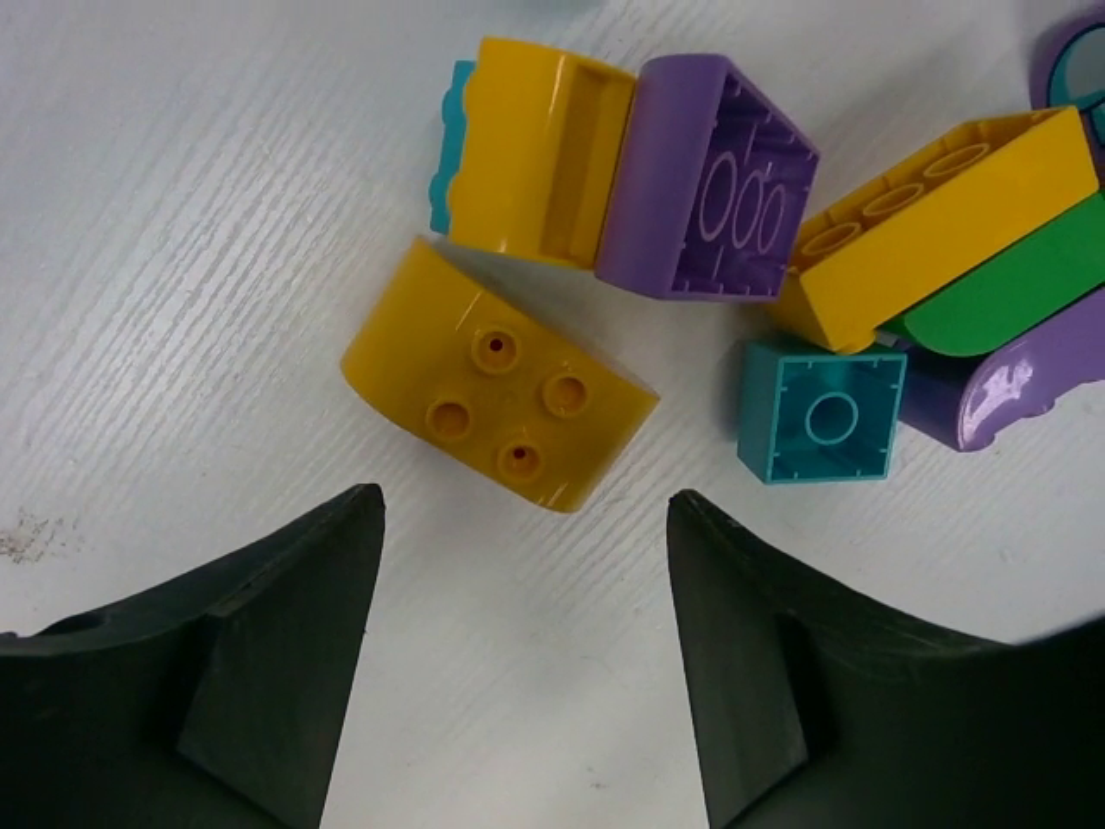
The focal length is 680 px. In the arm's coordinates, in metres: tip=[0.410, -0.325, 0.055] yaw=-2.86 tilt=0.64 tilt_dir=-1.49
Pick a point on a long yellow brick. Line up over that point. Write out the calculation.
Long yellow brick: at (943, 215)
Where the gripper would land: (520, 502)
Error right in the image ≈ 0.086 m
Error up in the image ≈ 0.062 m
Image right, in the arm's axes = (cos(yaw), sin(yaw)) = (cos(-2.86), sin(-2.86)) = (-0.961, -0.278)
Image up, in the arm's axes = (-sin(yaw), cos(yaw)) = (0.278, -0.961)
Move = error right × image right + error up × image up = 0.086 × (-0.961, -0.278) + 0.062 × (0.278, -0.961) = (-0.065, -0.083) m
Target = tip + move = (0.410, -0.325) + (-0.065, -0.083) = (0.345, -0.408) m
Length of the move = √((-0.065)² + (-0.083)²) = 0.105 m
Lined up before moving (within 0.02 m)? 0.105 ≥ 0.02, so no
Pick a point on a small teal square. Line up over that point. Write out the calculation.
Small teal square: at (824, 410)
Where the gripper would land: (520, 502)
Error right in the image ≈ 0.075 m
Error up in the image ≈ 0.017 m
Image right, in the arm's axes = (cos(yaw), sin(yaw)) = (cos(-2.86), sin(-2.86)) = (-0.961, -0.278)
Image up, in the arm's axes = (-sin(yaw), cos(yaw)) = (0.278, -0.961)
Move = error right × image right + error up × image up = 0.075 × (-0.961, -0.278) + 0.017 × (0.278, -0.961) = (-0.067, -0.037) m
Target = tip + move = (0.410, -0.325) + (-0.067, -0.037) = (0.343, -0.362) m
Length of the move = √((-0.067)² + (-0.037)²) = 0.077 m
Lined up before moving (within 0.02 m)? 0.077 ≥ 0.02, so no
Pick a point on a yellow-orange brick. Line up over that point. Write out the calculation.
Yellow-orange brick: at (536, 149)
Where the gripper would land: (520, 502)
Error right in the image ≈ -0.001 m
Error up in the image ≈ 0.069 m
Image right, in the arm's axes = (cos(yaw), sin(yaw)) = (cos(-2.86), sin(-2.86)) = (-0.961, -0.278)
Image up, in the arm's axes = (-sin(yaw), cos(yaw)) = (0.278, -0.961)
Move = error right × image right + error up × image up = -0.001 × (-0.961, -0.278) + 0.069 × (0.278, -0.961) = (0.020, -0.066) m
Target = tip + move = (0.410, -0.325) + (0.020, -0.066) = (0.430, -0.391) m
Length of the move = √(0.020² + (-0.066)²) = 0.069 m
Lined up before moving (within 0.02 m)? 0.069 ≥ 0.02, so no
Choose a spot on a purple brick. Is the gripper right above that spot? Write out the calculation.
Purple brick: at (719, 183)
Where the gripper would land: (520, 502)
Error right in the image ≈ 0.027 m
Error up in the image ≈ 0.064 m
Image right, in the arm's axes = (cos(yaw), sin(yaw)) = (cos(-2.86), sin(-2.86)) = (-0.961, -0.278)
Image up, in the arm's axes = (-sin(yaw), cos(yaw)) = (0.278, -0.961)
Move = error right × image right + error up × image up = 0.027 × (-0.961, -0.278) + 0.064 × (0.278, -0.961) = (-0.008, -0.069) m
Target = tip + move = (0.410, -0.325) + (-0.008, -0.069) = (0.402, -0.394) m
Length of the move = √((-0.008)² + (-0.069)²) = 0.069 m
Lined up (within 0.02 m)? 0.069 ≥ 0.02, so no
